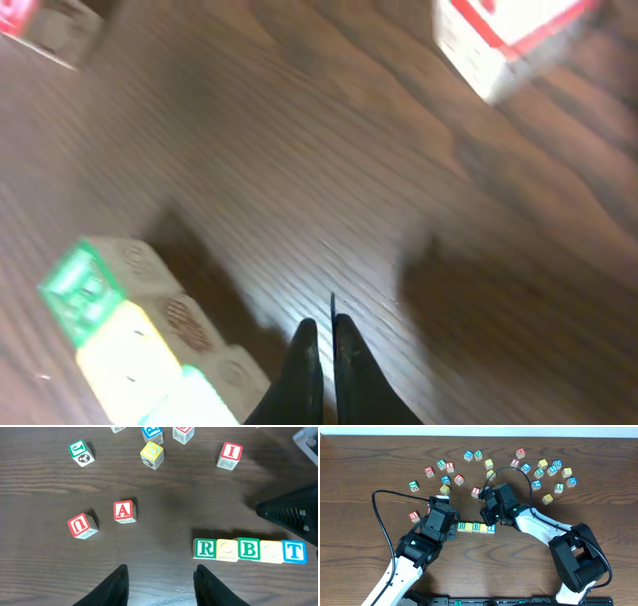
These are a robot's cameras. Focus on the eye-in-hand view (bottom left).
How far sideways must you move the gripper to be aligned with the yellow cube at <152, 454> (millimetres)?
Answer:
left 13
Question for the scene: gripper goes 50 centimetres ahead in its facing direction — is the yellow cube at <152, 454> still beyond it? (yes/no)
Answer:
no
